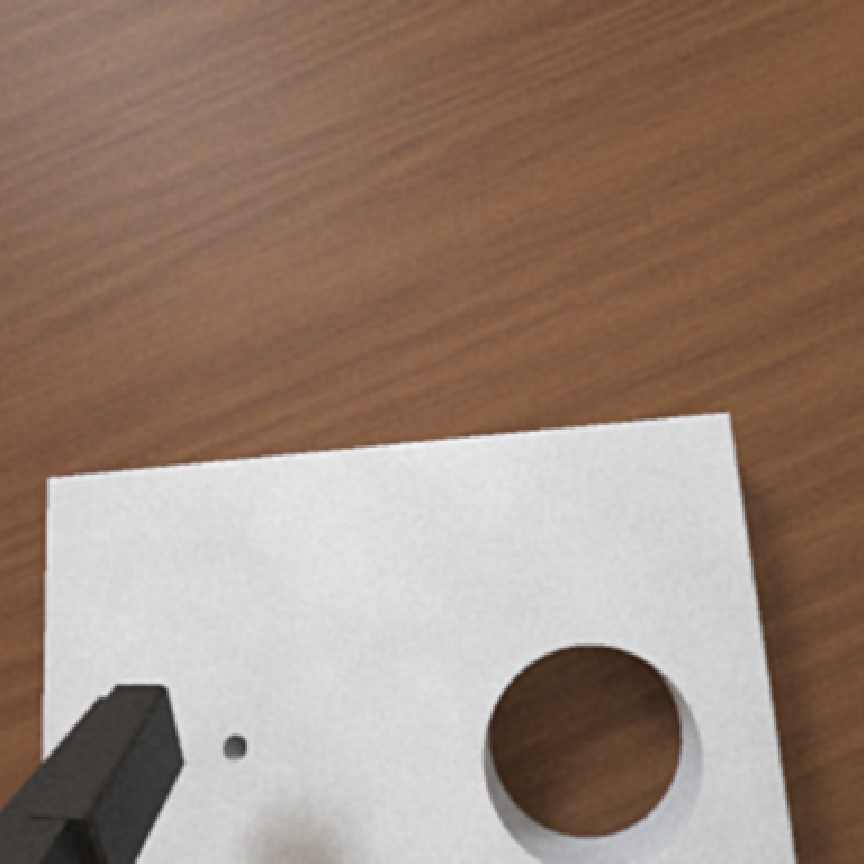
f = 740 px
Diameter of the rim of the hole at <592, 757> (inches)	1.4
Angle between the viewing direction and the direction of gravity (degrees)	13
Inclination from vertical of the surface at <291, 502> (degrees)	90
